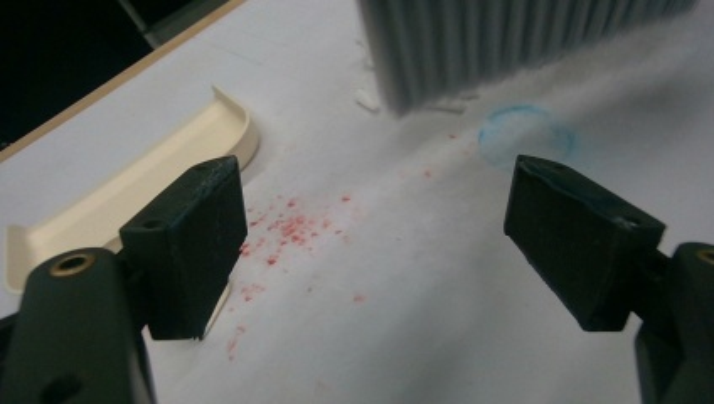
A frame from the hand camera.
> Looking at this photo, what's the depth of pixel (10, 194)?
~31.0 cm
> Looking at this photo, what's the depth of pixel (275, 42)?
~34.5 cm
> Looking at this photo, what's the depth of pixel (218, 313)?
~17.4 cm
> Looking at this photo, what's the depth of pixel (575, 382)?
~12.1 cm
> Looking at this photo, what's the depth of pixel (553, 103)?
~19.9 cm
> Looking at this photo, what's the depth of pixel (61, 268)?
~7.0 cm
